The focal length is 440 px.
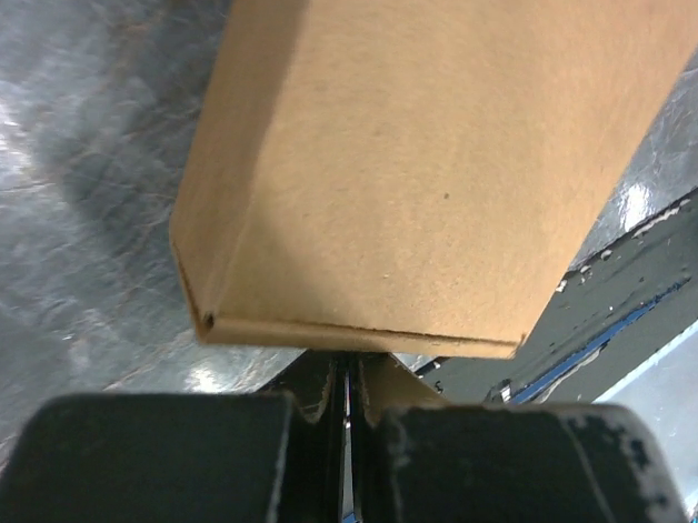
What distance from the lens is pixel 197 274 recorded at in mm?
84

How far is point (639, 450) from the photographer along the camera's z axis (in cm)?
3.1

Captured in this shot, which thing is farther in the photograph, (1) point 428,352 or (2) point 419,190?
(1) point 428,352

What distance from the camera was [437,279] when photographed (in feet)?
0.32

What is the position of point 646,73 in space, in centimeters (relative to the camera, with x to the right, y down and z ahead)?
(7.3, -4.6, 10.5)

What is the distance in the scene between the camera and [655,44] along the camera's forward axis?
103 millimetres

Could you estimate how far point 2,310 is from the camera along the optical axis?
107 mm

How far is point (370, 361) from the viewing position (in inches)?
3.83

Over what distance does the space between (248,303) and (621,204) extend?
0.20m

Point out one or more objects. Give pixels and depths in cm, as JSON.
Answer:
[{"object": "paper box", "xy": [436, 163], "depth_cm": 8.6}]

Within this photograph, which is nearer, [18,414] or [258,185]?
[258,185]

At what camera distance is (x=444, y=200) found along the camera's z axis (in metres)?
0.09

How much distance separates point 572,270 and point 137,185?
0.632ft

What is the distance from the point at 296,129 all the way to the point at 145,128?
5.4 centimetres

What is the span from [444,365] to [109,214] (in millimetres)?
147

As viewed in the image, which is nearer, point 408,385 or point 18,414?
point 408,385

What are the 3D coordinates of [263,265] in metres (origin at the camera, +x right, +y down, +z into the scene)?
(-0.015, 0.001, 0.077)

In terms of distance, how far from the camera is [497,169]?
9.4 cm
